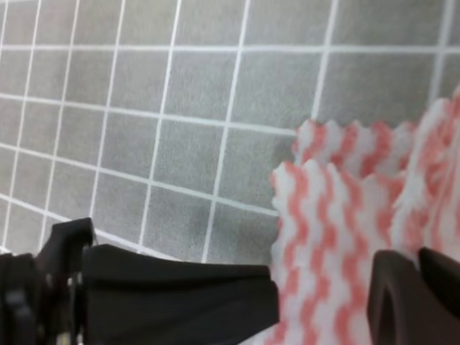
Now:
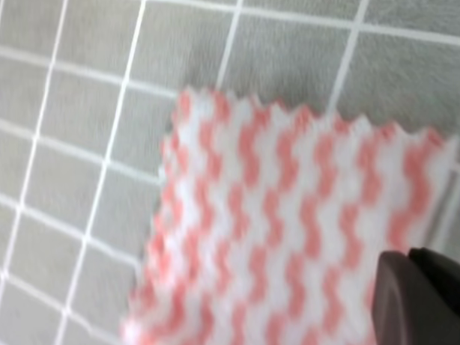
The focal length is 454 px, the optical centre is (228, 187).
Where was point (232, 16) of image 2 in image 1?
[323, 56]
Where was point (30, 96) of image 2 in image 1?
[143, 148]
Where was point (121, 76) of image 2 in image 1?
[224, 121]
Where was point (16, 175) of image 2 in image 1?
[134, 218]
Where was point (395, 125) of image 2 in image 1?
out of view
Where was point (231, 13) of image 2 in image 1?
[322, 54]
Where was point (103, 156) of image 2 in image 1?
[211, 193]
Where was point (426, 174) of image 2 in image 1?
out of view
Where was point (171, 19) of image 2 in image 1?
[266, 66]
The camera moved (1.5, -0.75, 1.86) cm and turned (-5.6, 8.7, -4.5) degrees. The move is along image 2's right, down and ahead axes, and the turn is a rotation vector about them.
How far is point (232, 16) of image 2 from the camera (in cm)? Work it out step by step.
In image 1: (323, 56)
Lens distortion: small
With the camera's turn undone = (323, 56) rotated by (5.6, -8.7, 4.5) degrees = (266, 15)
Shift in x = 266 - 232 = 34 px
Pixels from centre = 266 - 228 = 38 px
Depth = (focal length × move right - pixels from centre × move ahead) / shift = (454 × 1.5 - 38 × 1.86) / 34 = (681 - 70.68) / 34 = 610.32 / 34 = 18.0 cm
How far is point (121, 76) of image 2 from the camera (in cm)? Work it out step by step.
In image 1: (224, 121)
Lens distortion: small
With the camera's turn undone = (224, 121) rotated by (5.6, -8.7, 4.5) degrees = (161, 71)
Shift in x = 161 - 121 = 40 px
Pixels from centre = 161 - 228 = -67 px
Depth = (focal length × move right - pixels from centre × move ahead) / shift = (454 × 1.5 - (-67) × 1.86) / 40 = (681 - (-124.62)) / 40 = 805.62 / 40 = 20.1 cm
